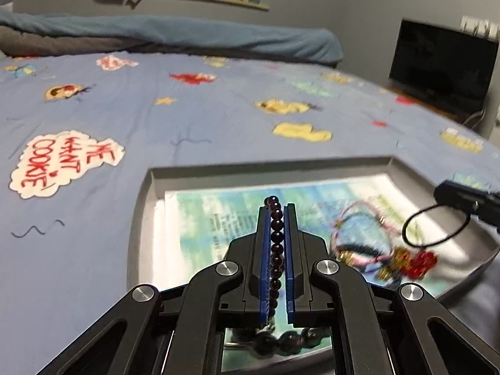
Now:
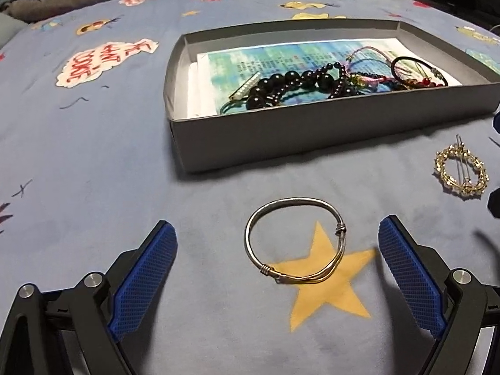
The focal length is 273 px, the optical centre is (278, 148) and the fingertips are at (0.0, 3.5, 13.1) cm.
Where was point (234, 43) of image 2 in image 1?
[209, 183]
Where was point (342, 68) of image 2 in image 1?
[329, 238]
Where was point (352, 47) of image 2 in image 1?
[339, 193]
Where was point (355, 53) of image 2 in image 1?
[345, 212]
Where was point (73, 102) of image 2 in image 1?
[25, 231]
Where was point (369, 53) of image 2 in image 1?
[359, 208]
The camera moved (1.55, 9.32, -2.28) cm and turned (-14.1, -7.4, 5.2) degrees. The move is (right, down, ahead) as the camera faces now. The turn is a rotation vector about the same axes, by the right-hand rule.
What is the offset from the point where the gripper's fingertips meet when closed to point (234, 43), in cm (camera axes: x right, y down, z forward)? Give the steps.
Match in image 1: (209, 183)
Lens distortion: too large to triangulate
Estimated depth ~ 29.0 cm
Right of the camera ~ -4.9 cm
Down from the camera ~ -11.9 cm
Offset = (right, down, depth) - fingertips = (-4.9, -11.9, 29.0) - (0.0, 3.5, 13.1) = (-4.9, -15.4, 15.9) cm
If I closed now, would that point be between the fingertips? no
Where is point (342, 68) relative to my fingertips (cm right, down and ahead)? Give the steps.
Match in image 1: (329, 238)
Lens distortion: too large to triangulate
Estimated depth ~ 21.6 cm
Right of the camera ~ 5.3 cm
Down from the camera ~ -6.7 cm
Offset = (right, down, depth) - fingertips = (5.3, -6.7, 21.6) - (0.0, 3.5, 13.1) = (5.3, -10.2, 8.5) cm
If I closed now, would that point be between the fingertips? no
